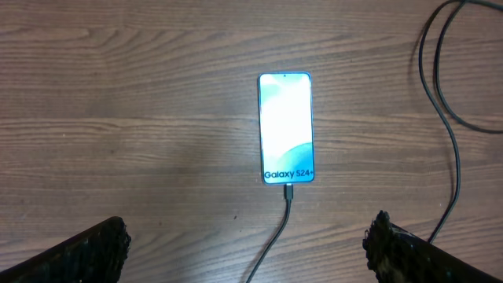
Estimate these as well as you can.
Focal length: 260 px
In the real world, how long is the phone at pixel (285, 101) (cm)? close to 15.6 cm
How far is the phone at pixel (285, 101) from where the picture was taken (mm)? 363 mm or so.
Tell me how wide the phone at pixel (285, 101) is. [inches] Looks like 2.9 in.
